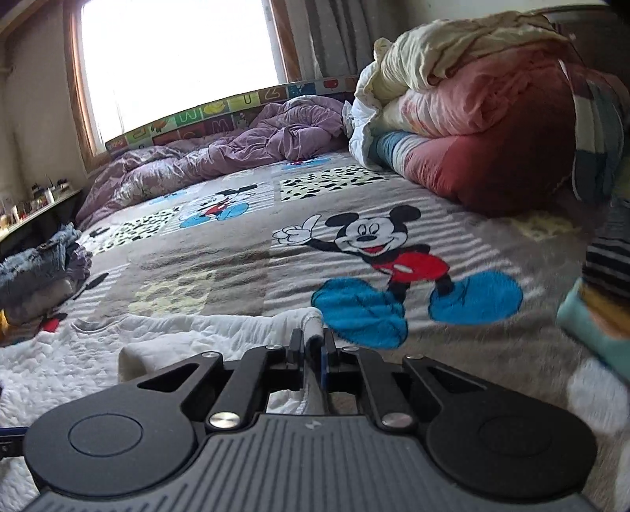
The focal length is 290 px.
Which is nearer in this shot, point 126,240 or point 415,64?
point 415,64

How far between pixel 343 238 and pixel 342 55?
1527 mm

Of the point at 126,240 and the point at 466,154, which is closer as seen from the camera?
the point at 466,154

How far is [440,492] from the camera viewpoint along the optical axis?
0.034 metres

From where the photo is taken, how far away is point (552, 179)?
367 mm

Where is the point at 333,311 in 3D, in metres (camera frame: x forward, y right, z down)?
(0.288, 0.021, 0.045)

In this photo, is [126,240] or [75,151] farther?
[75,151]

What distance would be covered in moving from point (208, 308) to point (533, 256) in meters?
0.416

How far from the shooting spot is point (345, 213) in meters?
0.524

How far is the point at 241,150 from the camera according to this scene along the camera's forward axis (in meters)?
1.321

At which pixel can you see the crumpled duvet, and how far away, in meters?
(221, 154), 1.296 meters

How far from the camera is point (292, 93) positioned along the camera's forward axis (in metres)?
1.479

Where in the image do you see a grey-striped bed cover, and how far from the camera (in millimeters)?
(236, 268), 416 millimeters

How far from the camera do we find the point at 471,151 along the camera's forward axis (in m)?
0.410

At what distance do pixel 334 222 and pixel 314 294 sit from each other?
21.1 centimetres

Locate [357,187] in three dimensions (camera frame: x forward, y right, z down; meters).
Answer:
(0.654, 0.103, -0.180)

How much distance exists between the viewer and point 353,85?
1.486 meters

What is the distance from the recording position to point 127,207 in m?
1.218

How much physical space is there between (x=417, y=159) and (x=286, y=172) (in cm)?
56.8

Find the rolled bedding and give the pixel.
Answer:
(482, 126)
